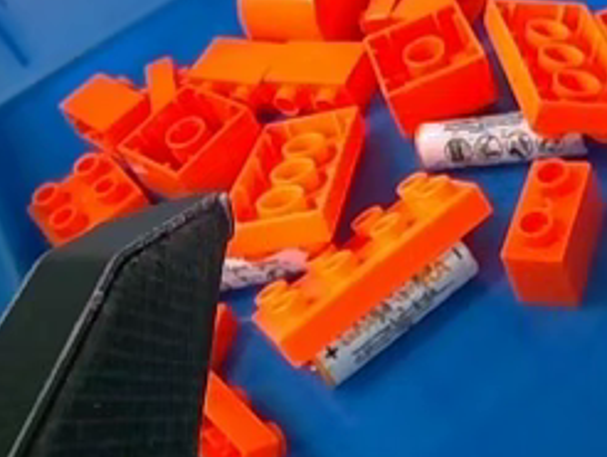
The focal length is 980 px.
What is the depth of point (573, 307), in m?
0.22
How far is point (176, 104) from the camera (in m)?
0.29
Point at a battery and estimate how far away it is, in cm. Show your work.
Pixel: (455, 268)
Edge pixels: (321, 376), (471, 254)
Apparent size = sqrt((471 - 321)^2 + (376 - 254)^2) = 193 px
Real size: about 4.5 cm
Depth = focal length * real size / apparent size = 980 * 4.5 / 193 = 22.8 cm
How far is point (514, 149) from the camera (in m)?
0.26
